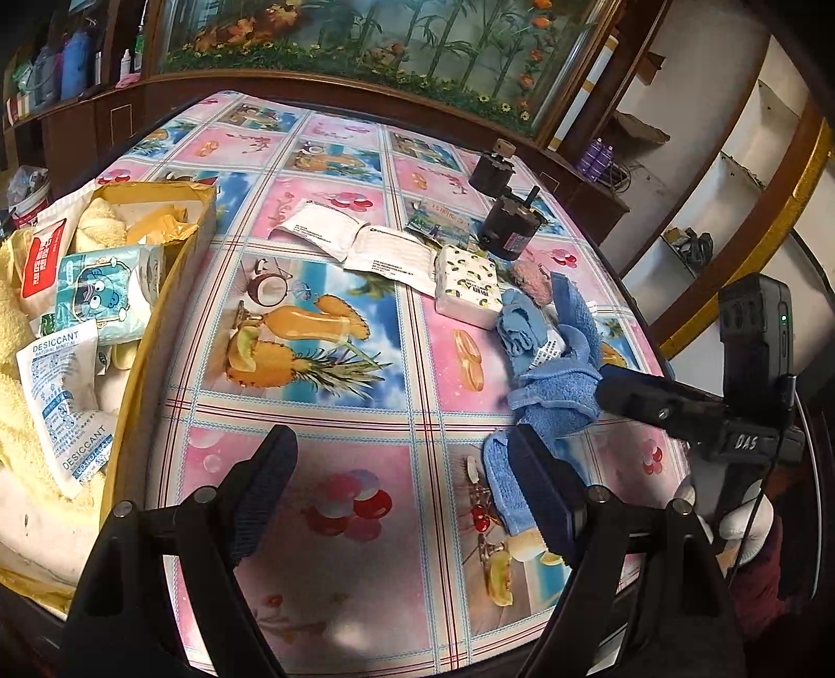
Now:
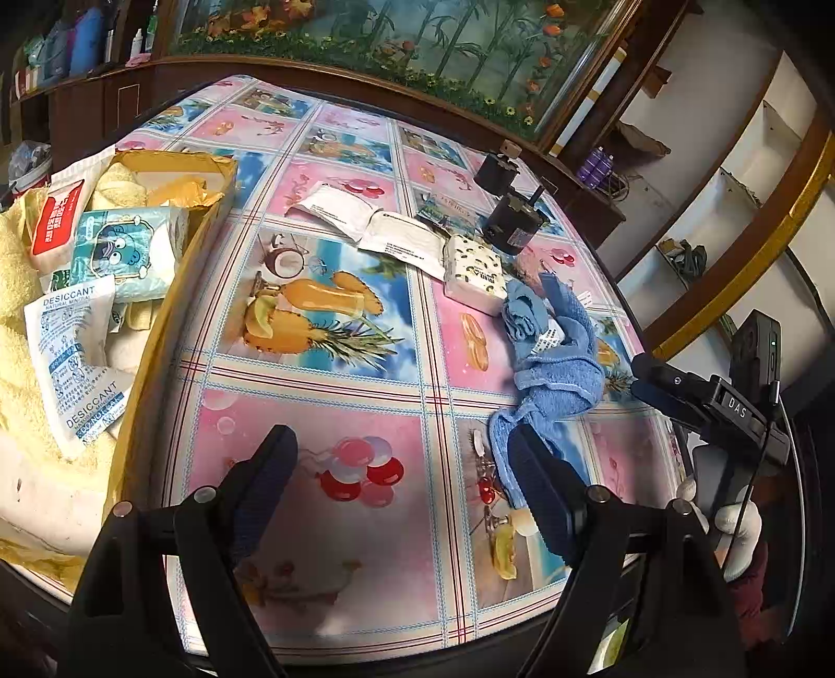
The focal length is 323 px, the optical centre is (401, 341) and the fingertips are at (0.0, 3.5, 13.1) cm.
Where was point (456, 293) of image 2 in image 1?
[448, 309]
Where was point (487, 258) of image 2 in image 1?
[481, 269]
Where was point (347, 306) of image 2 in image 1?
[332, 332]
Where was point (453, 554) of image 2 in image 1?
[445, 583]
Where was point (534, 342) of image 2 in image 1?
[533, 356]
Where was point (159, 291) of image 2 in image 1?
[140, 332]
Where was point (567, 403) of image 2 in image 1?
[566, 420]
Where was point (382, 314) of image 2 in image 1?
[368, 338]
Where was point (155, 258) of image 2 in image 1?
[133, 299]
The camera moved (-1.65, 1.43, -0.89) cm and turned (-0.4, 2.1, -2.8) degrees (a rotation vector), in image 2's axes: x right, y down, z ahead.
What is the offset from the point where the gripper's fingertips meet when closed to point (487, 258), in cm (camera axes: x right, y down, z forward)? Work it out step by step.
Same point in image 1: (481, 269)
Lens distortion: too large to triangulate
Depth ≈ 28.7 cm
Right of the camera ≈ 8.1 cm
Down from the camera ≈ -7.8 cm
Offset = (right, down, depth) − fingertips = (8.1, -7.8, 28.7) − (0.0, 3.5, 13.1) = (8.1, -11.3, 15.6) cm
Would closing now pinch that exact spot? no
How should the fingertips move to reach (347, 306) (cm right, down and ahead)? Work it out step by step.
Same point in image 1: (332, 332)
Lens distortion: small
Corrected for the turn = (332, 332) rotated by (0.4, -2.1, 2.8) degrees = (320, 326)
Shift in x = 320 − 347 = -27 px
Pixels from centre = 320 − 401 = -81 px
Depth = (focal length × move right − pixels from centre × move ahead) ÷ shift = (323 × (-1.65) − (-81) × (-0.89)) ÷ (-27) = (-532.95 − 72.09) ÷ (-27) = -605.04 ÷ (-27) = 22.4 cm
Right of the camera = (x − centre x) × depth ÷ focal length = (347 − 401) × 22.4 ÷ 323 = -3.7 cm
Down from the camera = (y − centre y) × depth ÷ focal length = (306 − 341) × 22.4 ÷ 323 = -2.4 cm
Offset = (right, down, depth) − fingertips = (-3.7, -2.4, 22.4) − (0.0, 3.5, 13.1) = (-3.7, -5.9, 9.3) cm
Would closing now pinch that exact spot? no
